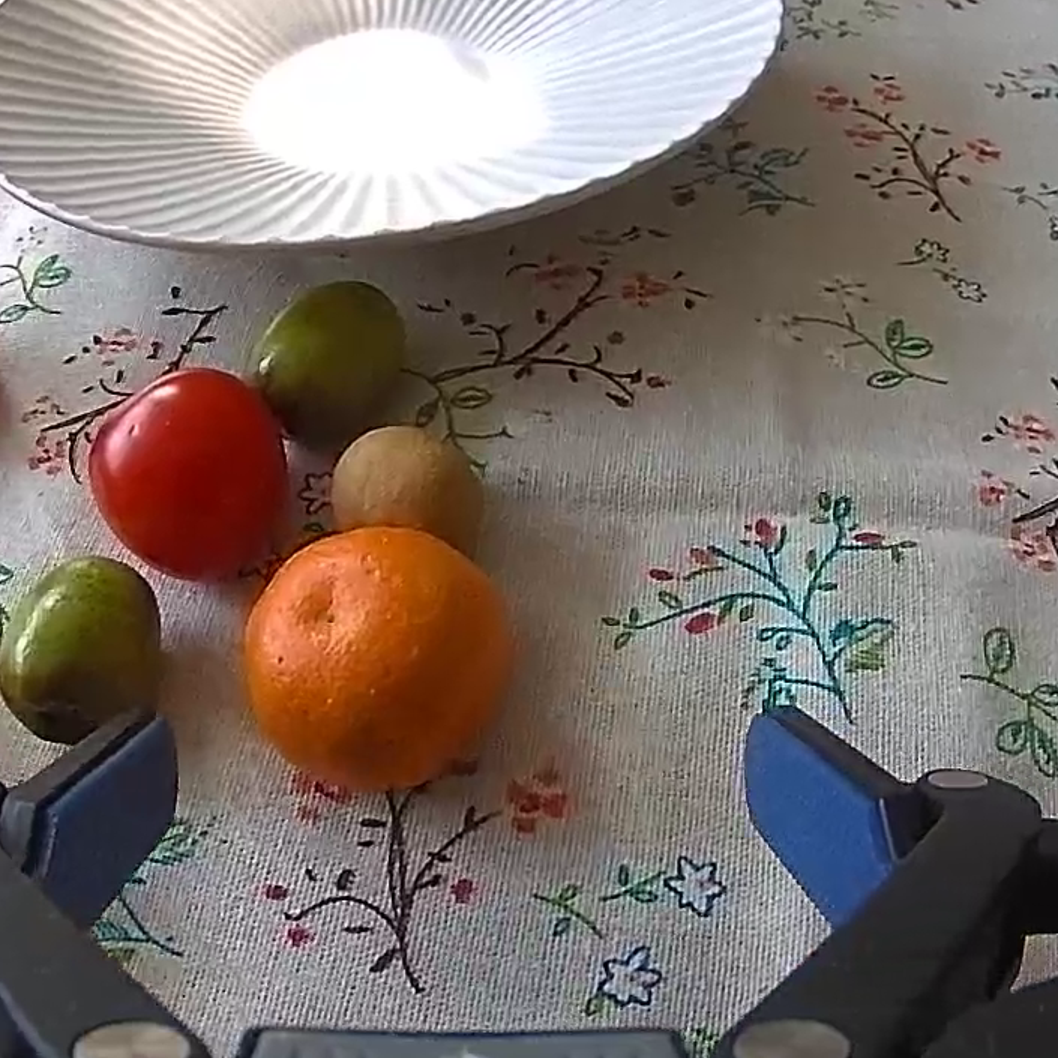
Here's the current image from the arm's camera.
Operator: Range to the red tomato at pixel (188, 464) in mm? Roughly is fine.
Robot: Roughly 192mm
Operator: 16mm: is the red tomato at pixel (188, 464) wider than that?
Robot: Yes
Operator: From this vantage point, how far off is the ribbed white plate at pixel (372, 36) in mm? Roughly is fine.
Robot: Roughly 309mm
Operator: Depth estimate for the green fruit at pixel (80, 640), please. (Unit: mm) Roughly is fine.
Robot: Roughly 173mm
